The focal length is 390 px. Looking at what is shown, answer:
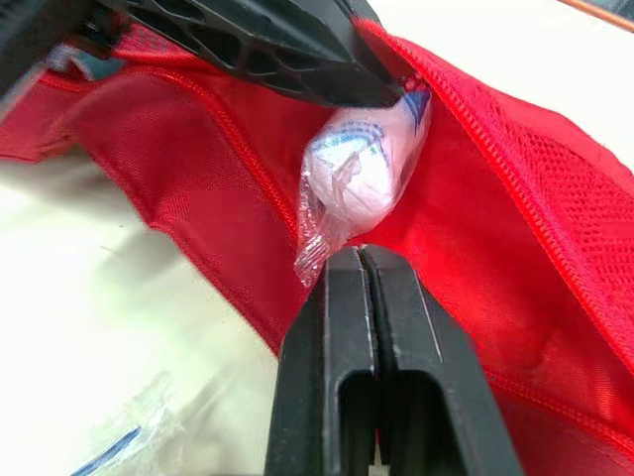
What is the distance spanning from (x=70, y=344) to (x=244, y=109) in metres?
0.09

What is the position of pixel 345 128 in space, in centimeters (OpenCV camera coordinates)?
(0.7, -3.0, 10.7)

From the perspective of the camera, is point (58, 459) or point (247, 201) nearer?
point (58, 459)

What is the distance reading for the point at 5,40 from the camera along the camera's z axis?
0.280 ft

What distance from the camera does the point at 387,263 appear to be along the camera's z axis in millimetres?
81

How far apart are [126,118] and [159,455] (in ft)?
0.34

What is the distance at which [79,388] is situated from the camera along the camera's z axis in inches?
3.85

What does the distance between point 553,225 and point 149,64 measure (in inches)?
5.28

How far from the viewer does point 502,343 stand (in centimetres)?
10.9

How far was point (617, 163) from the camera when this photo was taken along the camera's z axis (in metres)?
0.14

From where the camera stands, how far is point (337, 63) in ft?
0.30

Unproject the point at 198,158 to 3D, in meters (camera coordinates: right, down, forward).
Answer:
(-0.042, -0.027, 0.133)

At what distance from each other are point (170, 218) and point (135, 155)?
0.085 ft

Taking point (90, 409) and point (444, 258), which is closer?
point (90, 409)

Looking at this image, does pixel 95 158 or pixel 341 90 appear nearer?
pixel 341 90

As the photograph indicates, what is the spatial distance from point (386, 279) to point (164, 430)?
0.07 m

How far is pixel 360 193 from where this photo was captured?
0.10m

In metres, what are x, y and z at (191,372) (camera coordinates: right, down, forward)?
(-0.035, 0.037, 0.105)

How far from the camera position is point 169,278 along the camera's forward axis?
0.12m

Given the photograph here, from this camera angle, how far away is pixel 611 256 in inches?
4.19

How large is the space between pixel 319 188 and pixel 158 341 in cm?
6.3
